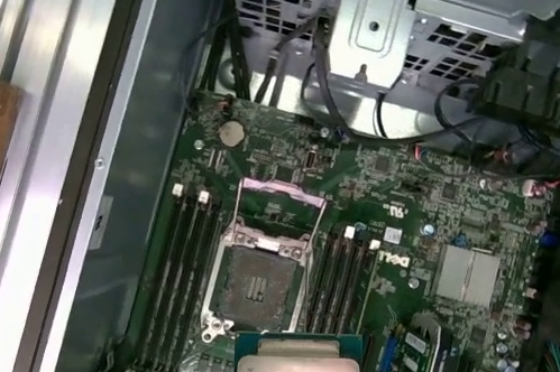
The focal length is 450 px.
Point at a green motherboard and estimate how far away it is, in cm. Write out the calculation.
Location: (290, 230)
Endpoints: (149, 254), (522, 343)
Apparent size = sqrt((522 - 149)**2 + (343 - 254)**2) = 383 px
Physical size ~ 30.8 cm
Distance from the camera = focal length * physical size / apparent size = 450 * 30.8 / 383 = 36.2 cm
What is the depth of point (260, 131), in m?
0.358
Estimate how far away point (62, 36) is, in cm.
37.9
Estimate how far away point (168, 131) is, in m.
0.331
